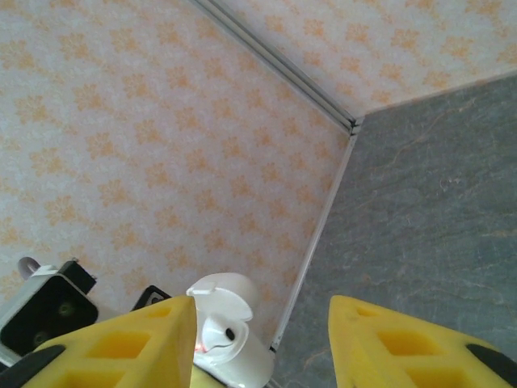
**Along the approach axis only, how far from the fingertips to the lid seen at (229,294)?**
Looks like 3.7cm.

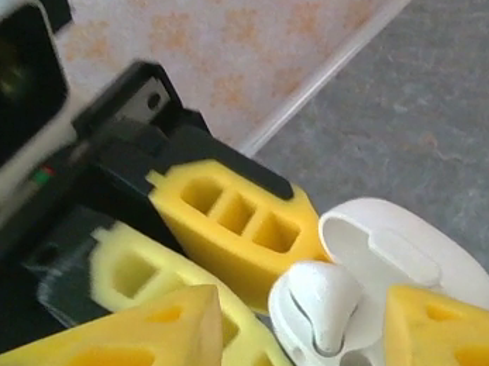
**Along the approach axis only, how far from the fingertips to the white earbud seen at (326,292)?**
Looks like 2.1cm.

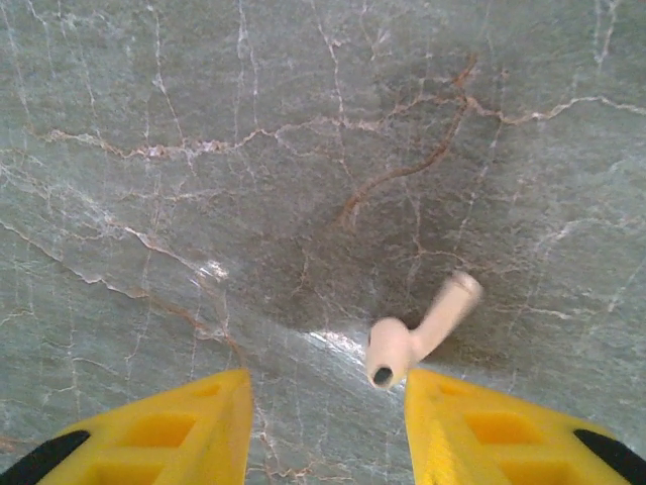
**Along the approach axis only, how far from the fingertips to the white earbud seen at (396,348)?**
Looks like 0.6cm.

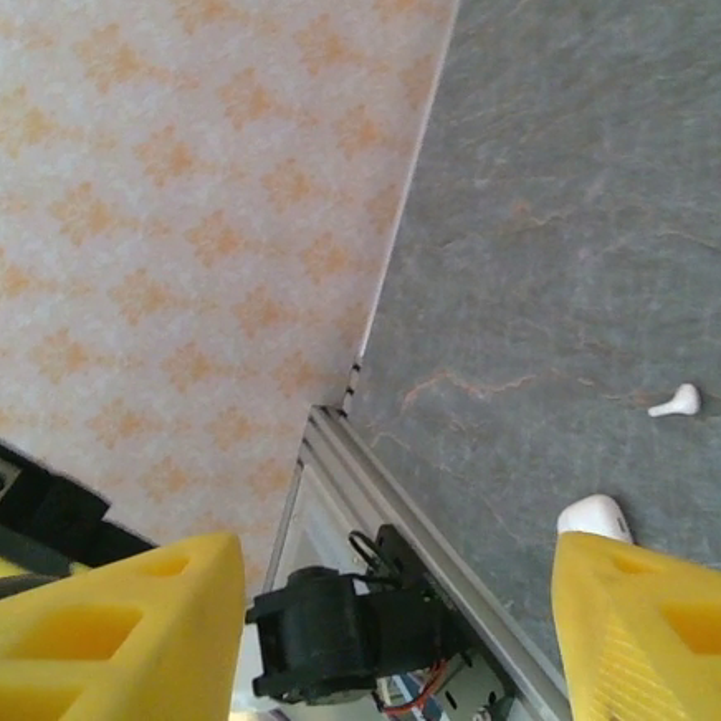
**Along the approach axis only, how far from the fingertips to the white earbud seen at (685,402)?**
Looks like 22.7cm.

